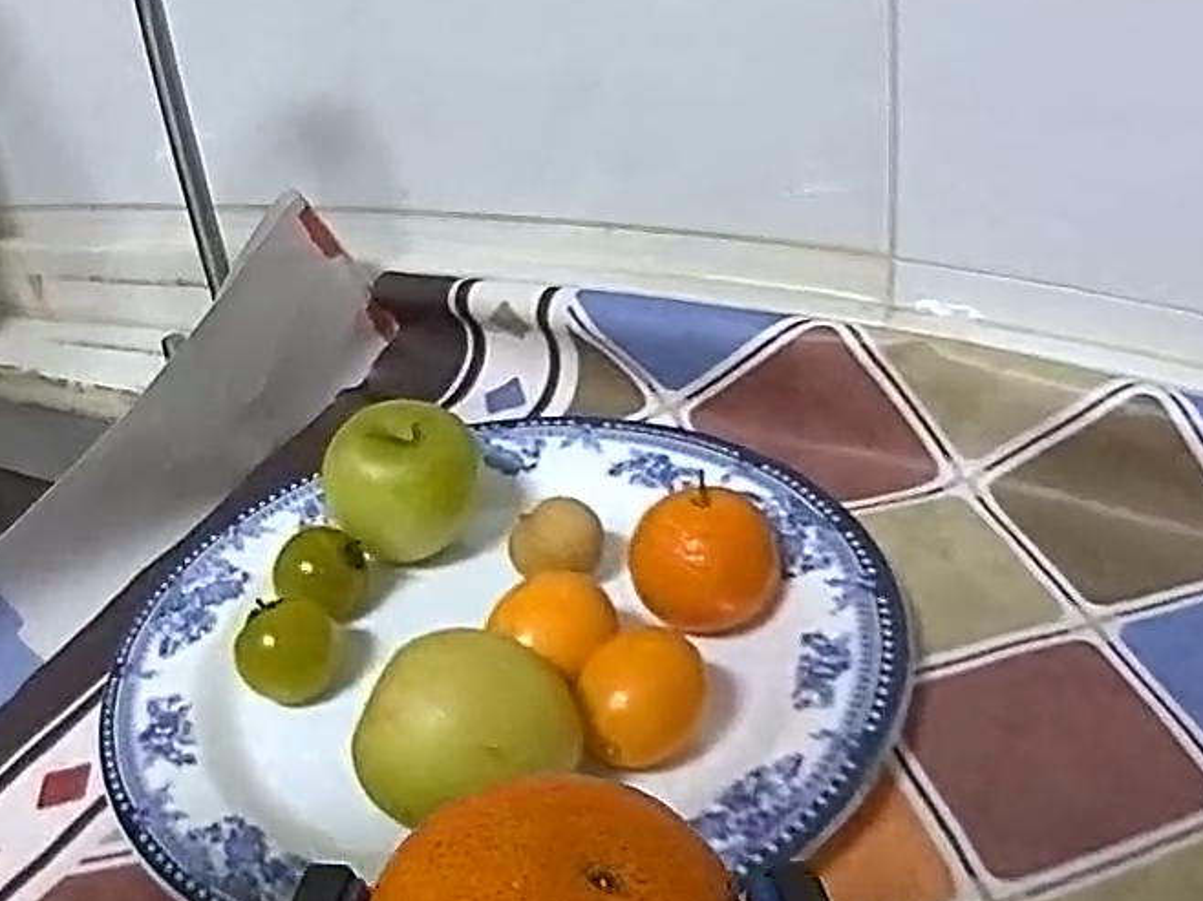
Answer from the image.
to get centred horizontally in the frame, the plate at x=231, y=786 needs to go right.
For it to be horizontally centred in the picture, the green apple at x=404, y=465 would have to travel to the right.
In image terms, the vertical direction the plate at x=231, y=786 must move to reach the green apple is up.
